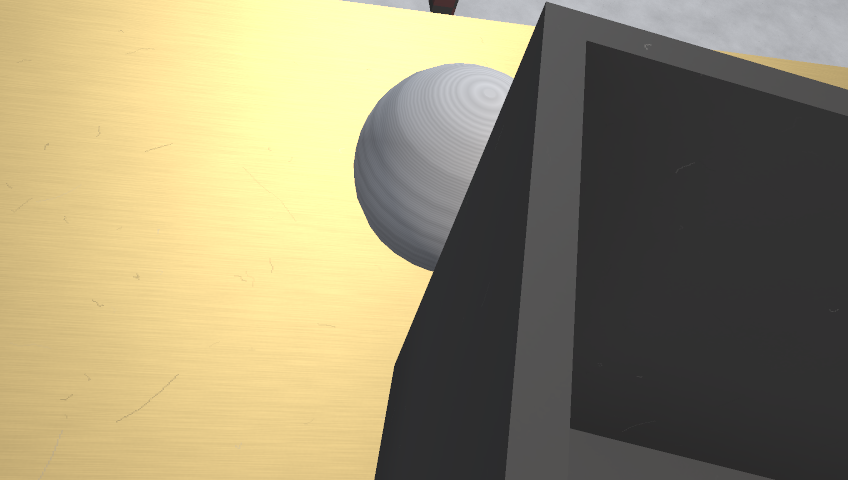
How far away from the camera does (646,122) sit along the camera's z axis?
201 mm

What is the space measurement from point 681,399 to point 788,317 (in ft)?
0.128

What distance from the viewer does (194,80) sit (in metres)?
0.331

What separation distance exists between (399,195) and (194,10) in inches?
4.80

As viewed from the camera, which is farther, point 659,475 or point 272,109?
point 272,109

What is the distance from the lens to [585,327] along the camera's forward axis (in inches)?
9.78

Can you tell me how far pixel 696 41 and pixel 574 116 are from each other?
1.698 meters

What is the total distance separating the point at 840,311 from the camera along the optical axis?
23.3 centimetres

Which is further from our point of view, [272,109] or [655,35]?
[272,109]

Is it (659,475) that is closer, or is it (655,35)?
(655,35)

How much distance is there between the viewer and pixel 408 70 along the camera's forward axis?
35.8 centimetres

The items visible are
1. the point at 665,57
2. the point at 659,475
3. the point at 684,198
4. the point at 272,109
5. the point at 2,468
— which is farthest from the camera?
the point at 272,109

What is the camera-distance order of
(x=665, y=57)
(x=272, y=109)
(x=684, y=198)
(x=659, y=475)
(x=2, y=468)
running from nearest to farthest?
1. (x=665, y=57)
2. (x=684, y=198)
3. (x=2, y=468)
4. (x=659, y=475)
5. (x=272, y=109)

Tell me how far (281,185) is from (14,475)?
111 millimetres

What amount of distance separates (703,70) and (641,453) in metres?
0.123

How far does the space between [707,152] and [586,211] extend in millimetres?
28

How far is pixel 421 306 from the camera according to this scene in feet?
0.845

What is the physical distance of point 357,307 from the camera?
292mm

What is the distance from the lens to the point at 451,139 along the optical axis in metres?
0.266

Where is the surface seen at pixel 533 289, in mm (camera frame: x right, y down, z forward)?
(15, 7, 150)

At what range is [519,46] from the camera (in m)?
0.381

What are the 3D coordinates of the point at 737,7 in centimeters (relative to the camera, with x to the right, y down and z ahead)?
(54.4, -40.3, 188.7)

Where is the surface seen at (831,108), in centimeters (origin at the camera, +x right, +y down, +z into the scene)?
(7.3, -2.3, 19.4)
